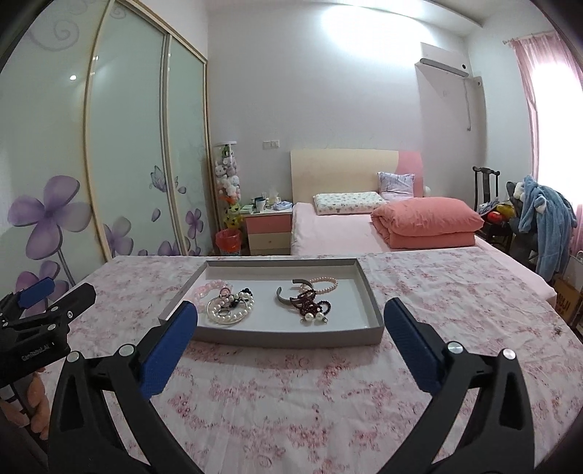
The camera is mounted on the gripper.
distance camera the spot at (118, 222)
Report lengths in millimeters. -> 994
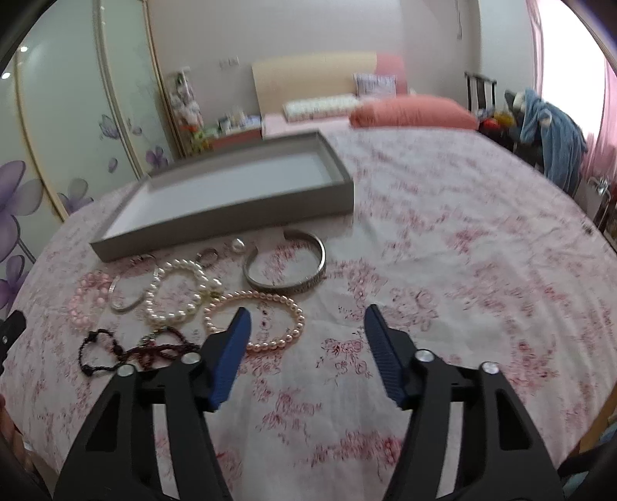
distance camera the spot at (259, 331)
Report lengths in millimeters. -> 140
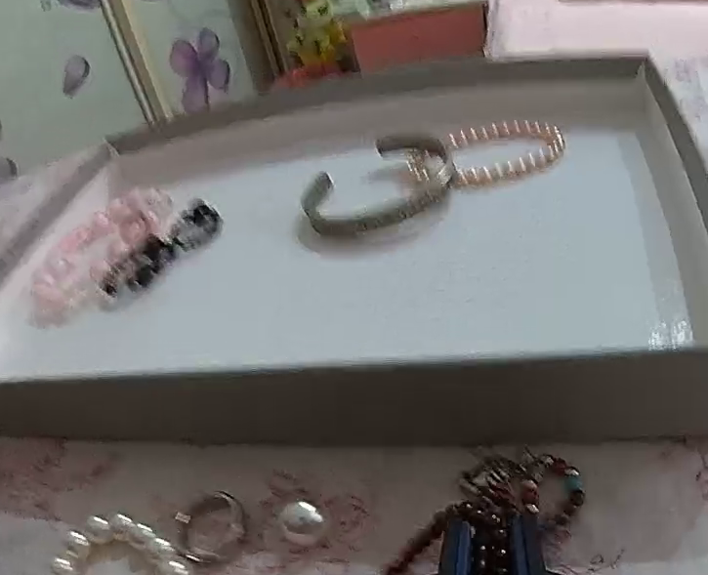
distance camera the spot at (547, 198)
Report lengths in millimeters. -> 232
